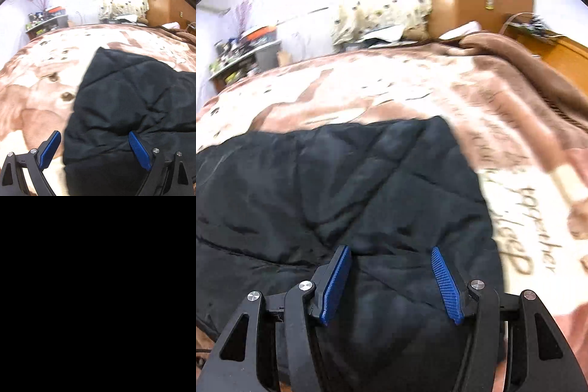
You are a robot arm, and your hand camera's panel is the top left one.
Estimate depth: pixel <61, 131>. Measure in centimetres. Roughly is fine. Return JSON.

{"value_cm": 18}

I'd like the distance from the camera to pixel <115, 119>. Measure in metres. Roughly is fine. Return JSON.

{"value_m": 0.14}

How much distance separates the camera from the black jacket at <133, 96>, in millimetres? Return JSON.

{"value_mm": 146}

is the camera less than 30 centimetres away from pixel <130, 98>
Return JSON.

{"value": true}

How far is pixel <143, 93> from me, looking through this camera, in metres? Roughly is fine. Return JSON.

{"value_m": 0.15}

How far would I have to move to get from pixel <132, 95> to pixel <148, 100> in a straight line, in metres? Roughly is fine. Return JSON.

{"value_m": 0.03}

